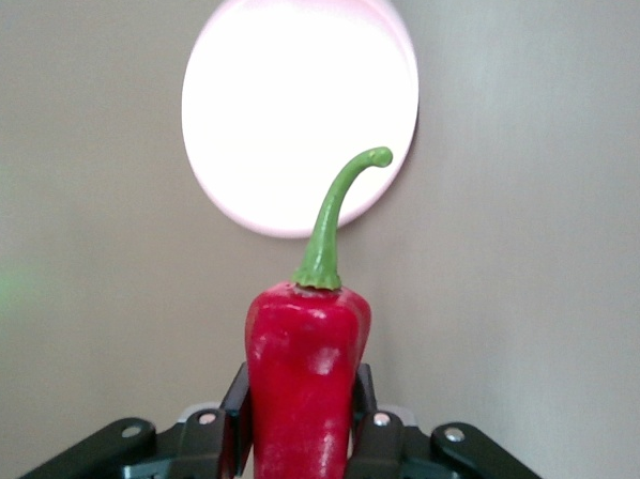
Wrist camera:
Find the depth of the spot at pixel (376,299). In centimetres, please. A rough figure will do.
34
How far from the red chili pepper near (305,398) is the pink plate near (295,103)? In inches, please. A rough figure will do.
11
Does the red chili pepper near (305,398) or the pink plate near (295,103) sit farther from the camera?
pink plate
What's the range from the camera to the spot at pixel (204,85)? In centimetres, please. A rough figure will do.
35
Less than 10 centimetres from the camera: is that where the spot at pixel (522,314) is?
no
